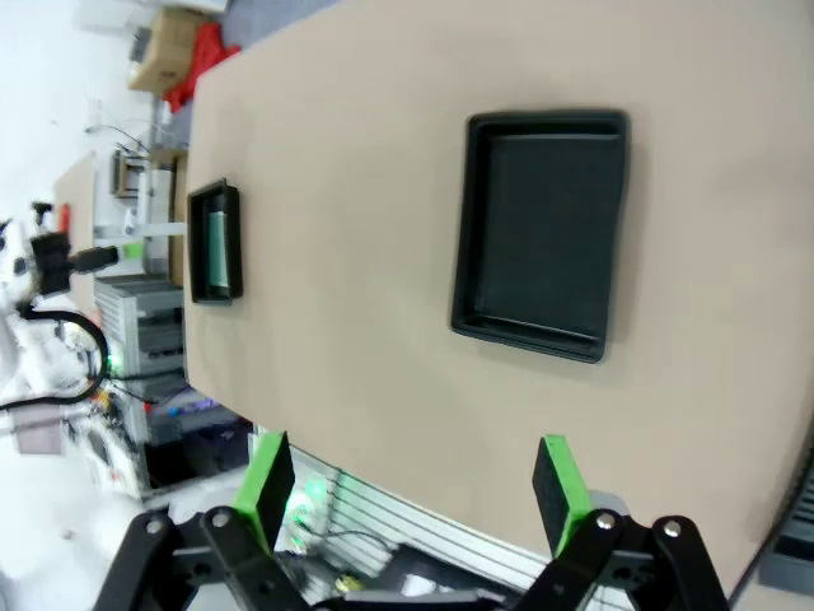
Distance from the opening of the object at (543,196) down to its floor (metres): 0.03
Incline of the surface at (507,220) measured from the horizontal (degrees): 1
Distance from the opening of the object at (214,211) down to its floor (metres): 0.03
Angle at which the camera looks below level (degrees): 52
